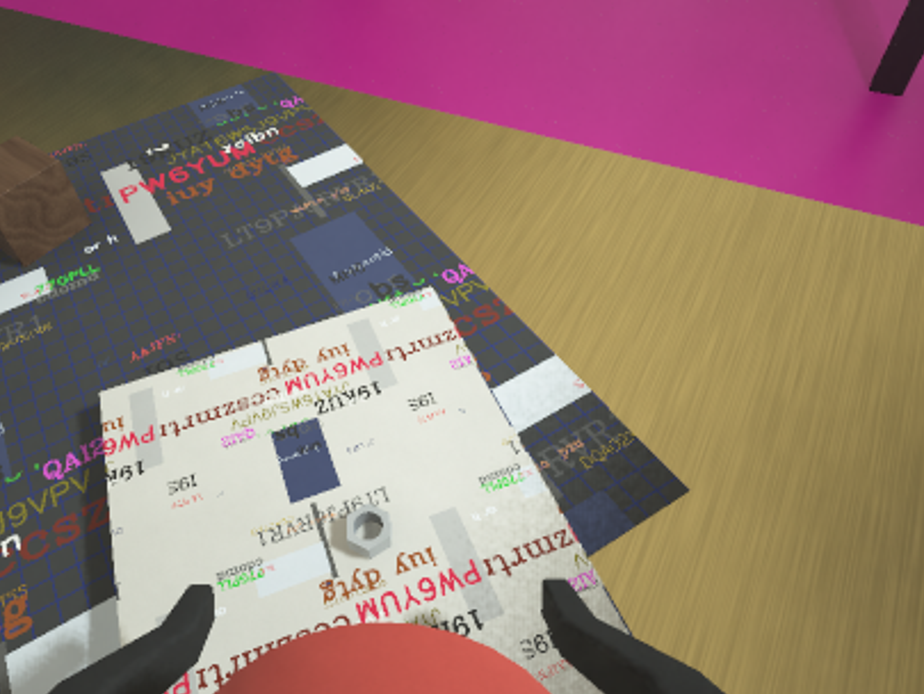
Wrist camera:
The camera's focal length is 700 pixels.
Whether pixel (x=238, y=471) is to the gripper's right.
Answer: no
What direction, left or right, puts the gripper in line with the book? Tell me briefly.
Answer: It's left for the book.
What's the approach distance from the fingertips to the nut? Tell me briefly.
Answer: About 2 inches, forward only.
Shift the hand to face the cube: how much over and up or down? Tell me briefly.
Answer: 6 inches to the left and 4 inches up to line up with the cube.
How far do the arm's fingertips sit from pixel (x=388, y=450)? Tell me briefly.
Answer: Around 3 inches to pixel (x=388, y=450).
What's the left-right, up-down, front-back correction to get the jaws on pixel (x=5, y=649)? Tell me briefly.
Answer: Move the gripper 5 inches to the left, 2 inches down and 2 inches forward.
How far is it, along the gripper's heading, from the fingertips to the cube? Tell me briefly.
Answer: Roughly 7 inches.
